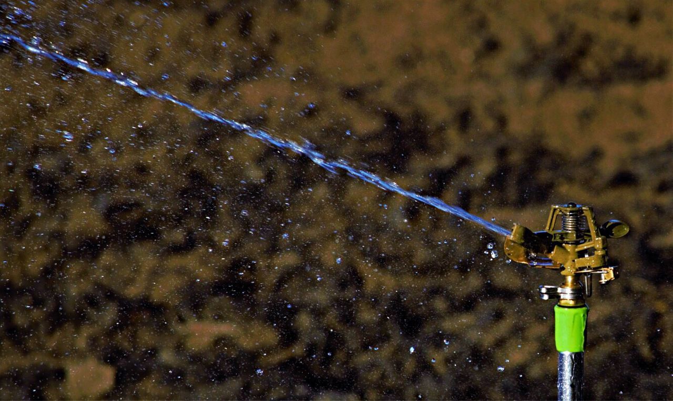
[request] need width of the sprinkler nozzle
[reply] 10.1 cm
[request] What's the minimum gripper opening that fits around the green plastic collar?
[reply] 2.6 cm
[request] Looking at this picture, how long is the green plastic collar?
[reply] 3.7 cm
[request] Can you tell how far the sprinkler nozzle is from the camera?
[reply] 80.9 cm
